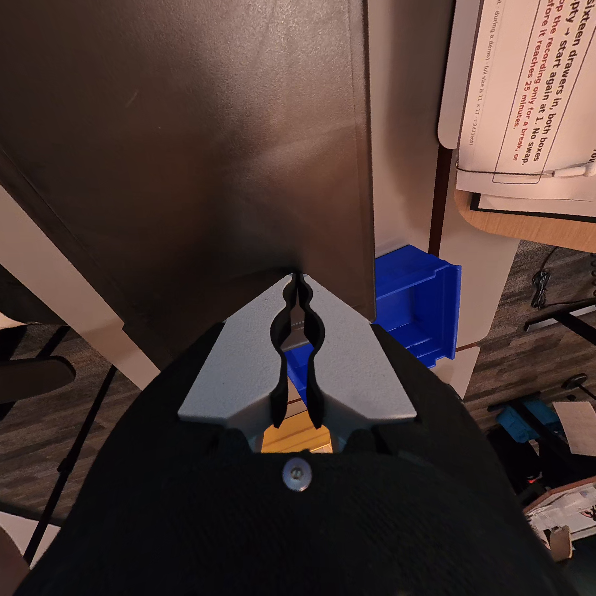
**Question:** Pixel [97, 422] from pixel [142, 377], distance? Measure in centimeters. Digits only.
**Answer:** 166.0

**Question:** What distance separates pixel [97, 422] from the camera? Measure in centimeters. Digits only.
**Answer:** 162.3

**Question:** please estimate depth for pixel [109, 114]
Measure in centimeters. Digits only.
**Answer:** 9.5

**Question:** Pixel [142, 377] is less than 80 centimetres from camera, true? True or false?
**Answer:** True

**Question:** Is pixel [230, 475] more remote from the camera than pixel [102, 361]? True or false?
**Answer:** False

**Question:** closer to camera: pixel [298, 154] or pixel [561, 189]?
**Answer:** pixel [298, 154]

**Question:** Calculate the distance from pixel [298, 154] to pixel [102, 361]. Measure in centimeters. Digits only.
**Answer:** 163.9

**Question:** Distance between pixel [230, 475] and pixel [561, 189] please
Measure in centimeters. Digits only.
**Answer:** 31.6

